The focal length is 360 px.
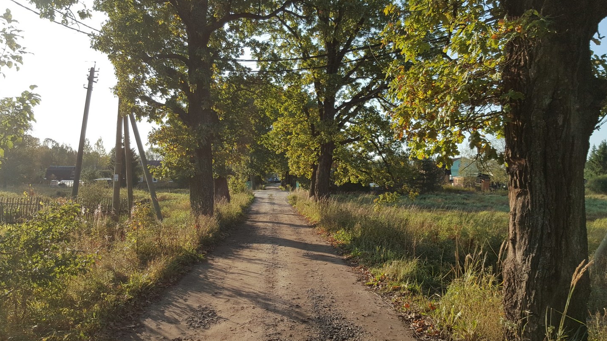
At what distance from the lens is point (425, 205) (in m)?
26.1

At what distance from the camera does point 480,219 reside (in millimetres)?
11538

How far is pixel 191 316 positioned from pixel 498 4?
6112mm

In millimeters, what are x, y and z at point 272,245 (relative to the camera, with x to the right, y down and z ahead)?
(-926, 2293, 11052)

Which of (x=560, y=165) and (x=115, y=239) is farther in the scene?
(x=115, y=239)

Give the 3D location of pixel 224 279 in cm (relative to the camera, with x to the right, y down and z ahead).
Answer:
(-156, 218, 723)

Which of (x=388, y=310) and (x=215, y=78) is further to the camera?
(x=215, y=78)

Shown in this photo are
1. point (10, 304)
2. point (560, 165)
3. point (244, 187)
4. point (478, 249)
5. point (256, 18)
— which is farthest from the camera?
point (244, 187)

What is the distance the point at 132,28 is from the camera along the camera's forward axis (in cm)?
1134

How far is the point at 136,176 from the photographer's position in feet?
149

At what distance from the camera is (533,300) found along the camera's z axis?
3.73 meters

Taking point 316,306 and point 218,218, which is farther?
point 218,218

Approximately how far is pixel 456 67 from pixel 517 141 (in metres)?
1.06

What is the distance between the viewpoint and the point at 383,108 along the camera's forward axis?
53.1 feet

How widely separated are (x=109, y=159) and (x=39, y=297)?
39.2m

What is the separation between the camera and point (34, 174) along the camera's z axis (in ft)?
162

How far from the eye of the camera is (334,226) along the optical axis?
43.4 ft

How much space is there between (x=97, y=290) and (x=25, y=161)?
51.8m

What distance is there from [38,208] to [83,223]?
11.1 meters

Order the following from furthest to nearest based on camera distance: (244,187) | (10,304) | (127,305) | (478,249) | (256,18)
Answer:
(244,187)
(256,18)
(478,249)
(127,305)
(10,304)

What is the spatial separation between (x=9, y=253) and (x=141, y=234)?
4.75 meters

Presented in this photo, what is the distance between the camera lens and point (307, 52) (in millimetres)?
17789

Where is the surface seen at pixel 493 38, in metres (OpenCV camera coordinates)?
(1.90, -1.32, 3.60)
